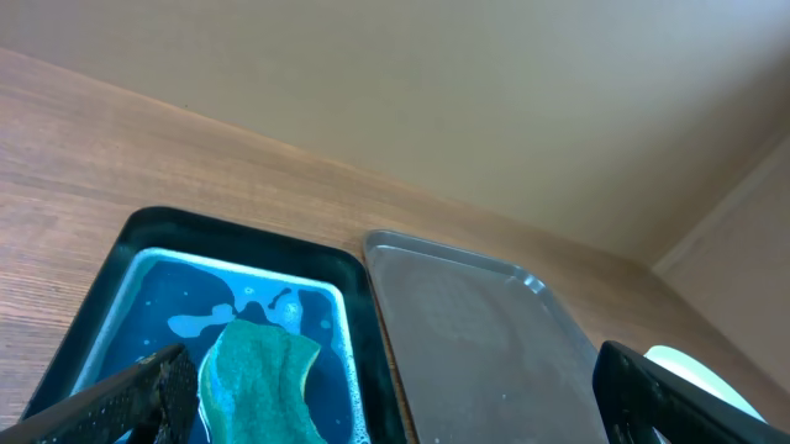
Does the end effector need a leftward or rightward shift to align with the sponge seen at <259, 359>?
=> Left, I think.
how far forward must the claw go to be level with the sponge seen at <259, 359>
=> About 108 millimeters along the axis.
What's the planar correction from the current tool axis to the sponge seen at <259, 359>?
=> The gripper should go 81 millimeters to the left and 107 millimeters down.
